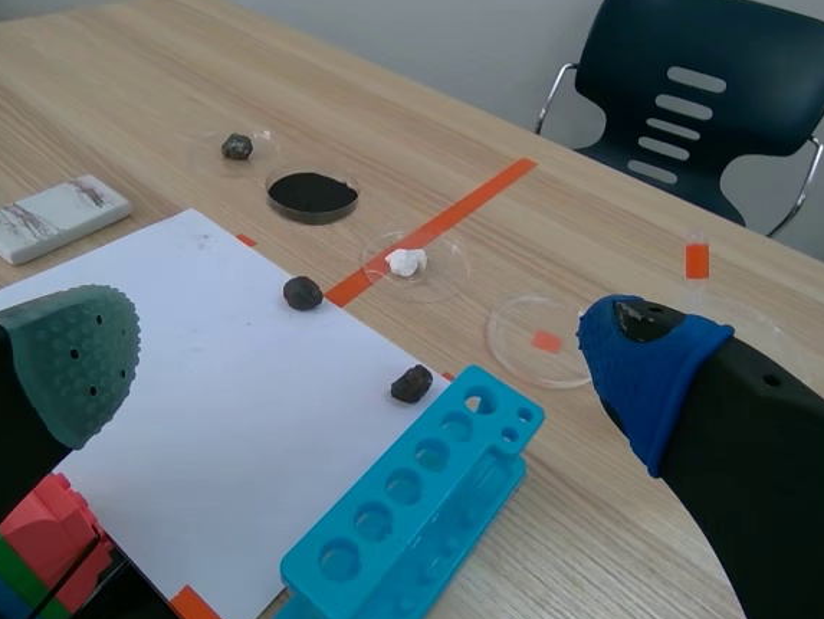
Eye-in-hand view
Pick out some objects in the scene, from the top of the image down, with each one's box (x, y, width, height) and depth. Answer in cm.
- clear petri dish: [187, 125, 93, 54]; 56.8 cm
- dark rock: [221, 134, 32, 26]; 56.2 cm
- petri dish with black powder: [266, 163, 94, 62]; 53.9 cm
- clear petri dish: [362, 230, 108, 74]; 48.9 cm
- white crumpled piece: [385, 249, 42, 29]; 46.9 cm
- dark rock: [283, 276, 41, 35]; 42.3 cm
- clear petri dish: [683, 292, 128, 92]; 48.4 cm
- clear petri dish: [487, 295, 104, 95]; 44.2 cm
- dark rock: [391, 364, 42, 39]; 37.5 cm

